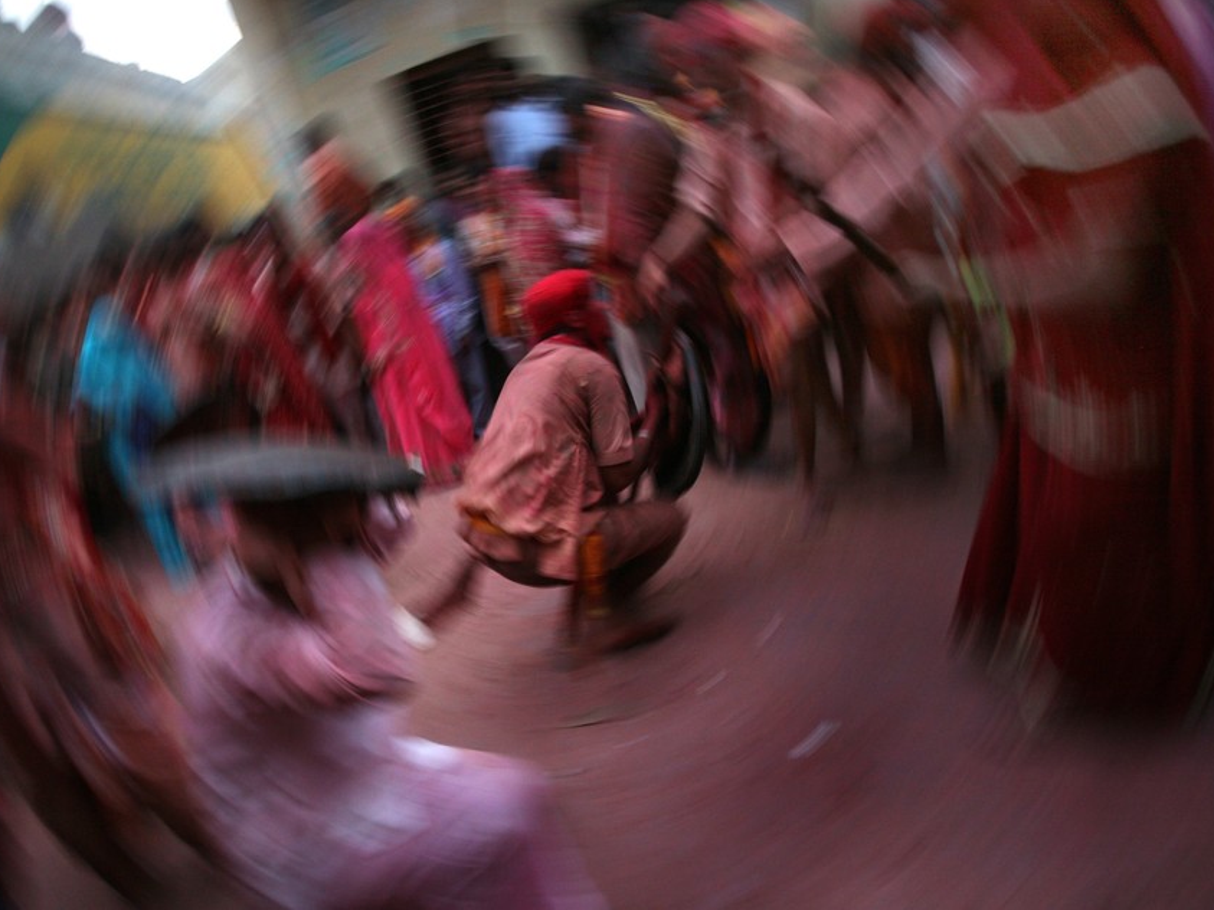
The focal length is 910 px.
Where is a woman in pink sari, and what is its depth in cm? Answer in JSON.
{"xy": [393, 330], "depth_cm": 351.5}
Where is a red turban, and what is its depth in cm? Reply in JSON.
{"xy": [566, 307], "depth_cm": 267.7}
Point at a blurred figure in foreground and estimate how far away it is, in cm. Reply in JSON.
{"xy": [570, 468], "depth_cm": 254.3}
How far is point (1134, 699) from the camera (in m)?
1.475
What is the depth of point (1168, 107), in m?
1.292
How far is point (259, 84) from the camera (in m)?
2.107
